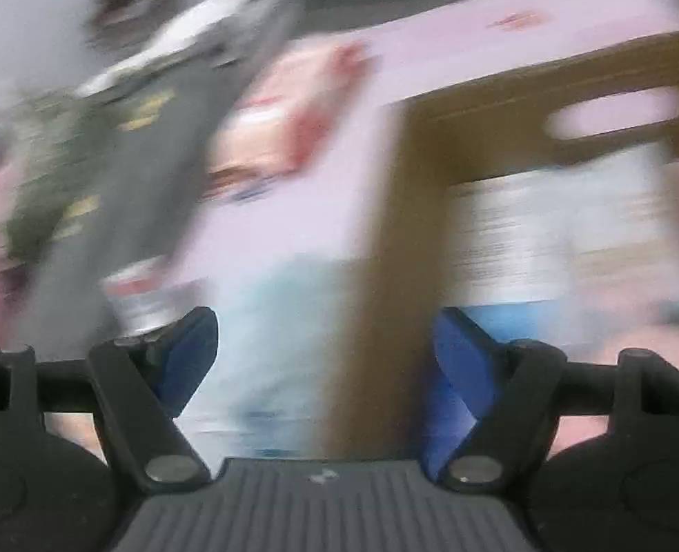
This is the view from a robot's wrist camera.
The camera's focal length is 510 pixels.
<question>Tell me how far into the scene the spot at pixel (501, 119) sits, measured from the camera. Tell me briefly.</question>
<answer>Close to 12.4 in.</answer>
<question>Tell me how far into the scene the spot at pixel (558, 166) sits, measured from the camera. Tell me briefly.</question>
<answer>Close to 12.9 in.</answer>
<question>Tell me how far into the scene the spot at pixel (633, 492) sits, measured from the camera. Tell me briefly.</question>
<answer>Close to 2.0 in.</answer>
